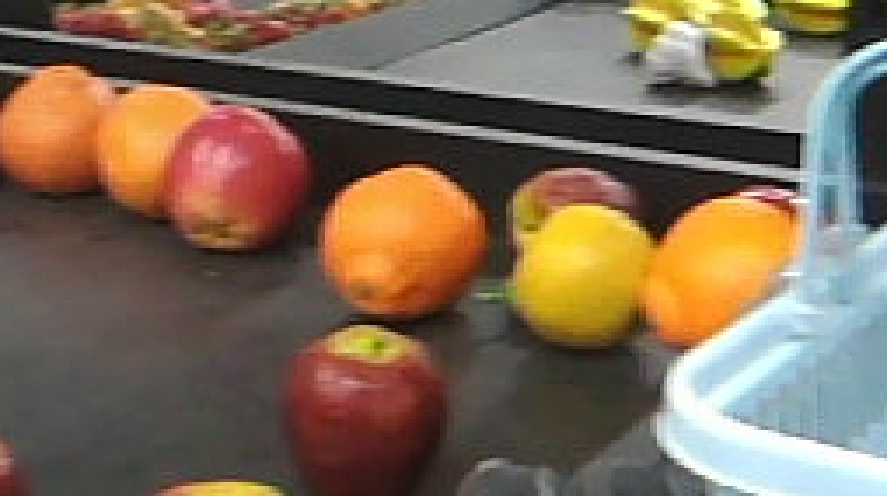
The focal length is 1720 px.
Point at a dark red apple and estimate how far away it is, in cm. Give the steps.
Position in the image: (235, 183)
Opposite edges: (193, 243), (274, 121)
Span in pixels = sqrt((274 - 193)^2 + (243 - 121)^2) = 146 px
Actual span ≈ 9.8 cm
Distance = focal length * actual span / span in pixels = 1720 * 9.8 / 146 = 115.5 cm
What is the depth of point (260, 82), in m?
1.412
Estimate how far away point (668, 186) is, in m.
1.124
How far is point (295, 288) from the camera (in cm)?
110.2
